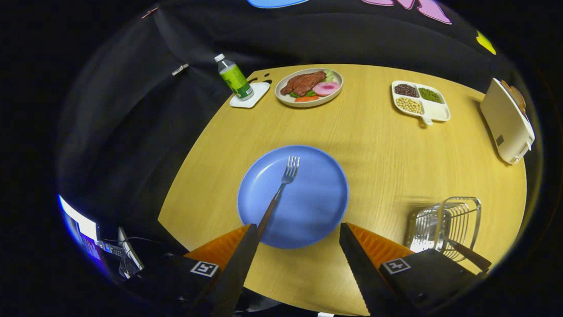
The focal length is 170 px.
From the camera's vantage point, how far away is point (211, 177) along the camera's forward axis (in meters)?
0.395

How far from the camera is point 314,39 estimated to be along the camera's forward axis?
18.39 inches

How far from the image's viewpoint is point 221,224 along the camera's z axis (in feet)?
1.029

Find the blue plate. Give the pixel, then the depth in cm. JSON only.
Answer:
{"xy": [321, 197], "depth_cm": 26.6}

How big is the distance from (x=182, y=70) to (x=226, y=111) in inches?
21.03

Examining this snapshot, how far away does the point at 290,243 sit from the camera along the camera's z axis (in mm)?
232

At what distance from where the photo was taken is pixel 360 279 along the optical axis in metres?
0.069

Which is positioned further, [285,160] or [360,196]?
[285,160]

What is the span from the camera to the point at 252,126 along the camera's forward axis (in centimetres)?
44.6

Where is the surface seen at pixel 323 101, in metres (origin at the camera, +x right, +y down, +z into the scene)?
(0.102, -0.163, 0.387)

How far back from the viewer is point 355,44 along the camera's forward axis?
425 mm

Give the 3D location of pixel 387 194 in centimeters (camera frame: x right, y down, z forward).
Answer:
(17.3, 6.7, 22.9)

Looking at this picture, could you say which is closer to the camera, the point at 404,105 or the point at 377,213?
the point at 377,213

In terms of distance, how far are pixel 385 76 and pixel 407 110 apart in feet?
0.699

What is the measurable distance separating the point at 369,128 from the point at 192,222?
1.572 ft

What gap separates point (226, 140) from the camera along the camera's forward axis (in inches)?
17.81

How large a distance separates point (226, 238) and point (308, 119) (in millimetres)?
344

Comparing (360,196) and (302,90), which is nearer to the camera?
(360,196)
